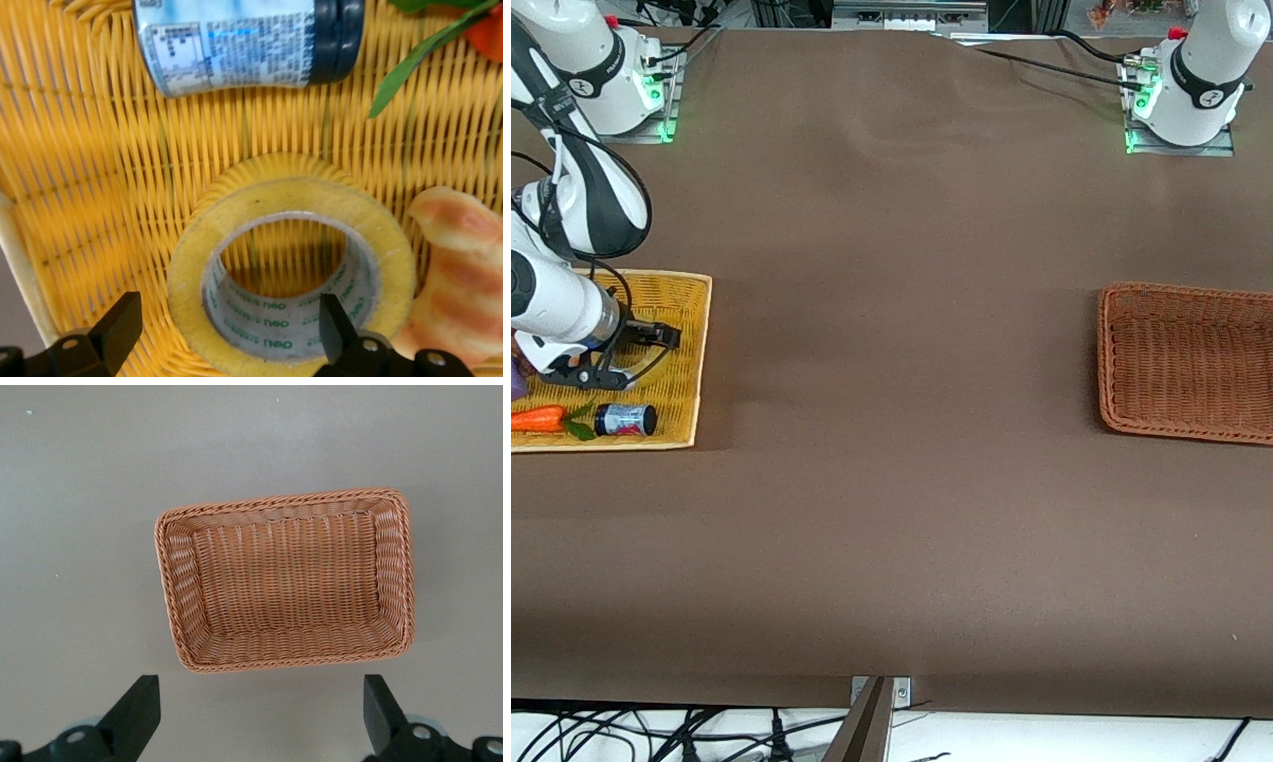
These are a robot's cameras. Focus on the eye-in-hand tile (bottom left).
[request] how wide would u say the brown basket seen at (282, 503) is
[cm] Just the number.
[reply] 24.0
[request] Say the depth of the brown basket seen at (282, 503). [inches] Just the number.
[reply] 18.0
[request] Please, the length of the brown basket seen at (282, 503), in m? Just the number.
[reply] 0.341
